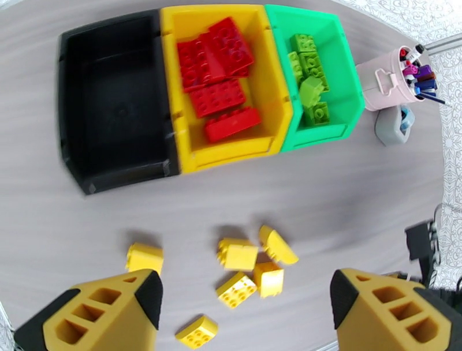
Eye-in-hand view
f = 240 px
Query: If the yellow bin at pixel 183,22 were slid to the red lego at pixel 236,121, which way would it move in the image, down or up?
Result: down
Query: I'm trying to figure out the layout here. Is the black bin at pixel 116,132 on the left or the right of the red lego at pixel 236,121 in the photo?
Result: left
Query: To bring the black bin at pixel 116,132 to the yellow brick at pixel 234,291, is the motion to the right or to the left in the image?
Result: right
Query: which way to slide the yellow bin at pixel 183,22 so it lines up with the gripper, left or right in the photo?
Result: right
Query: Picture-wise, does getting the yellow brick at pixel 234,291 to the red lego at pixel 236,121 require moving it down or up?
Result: up
